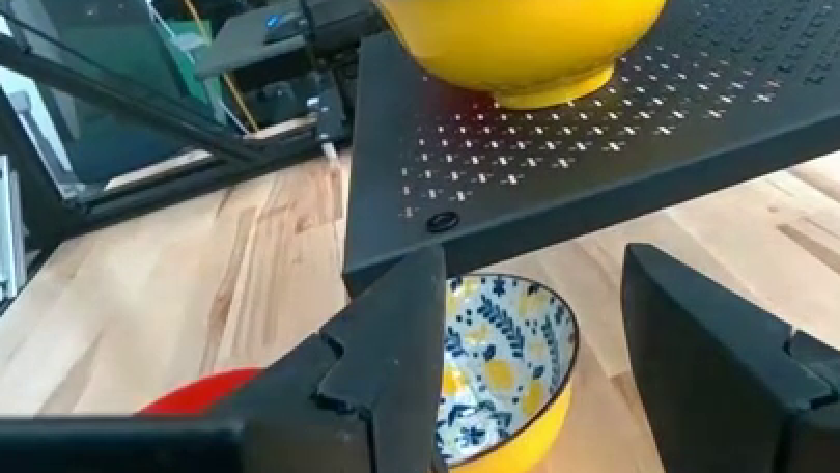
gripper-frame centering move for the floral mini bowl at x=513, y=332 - 0.011 metres right; 0.140 metres down.
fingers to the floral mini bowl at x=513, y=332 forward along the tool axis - 0.183 metres.
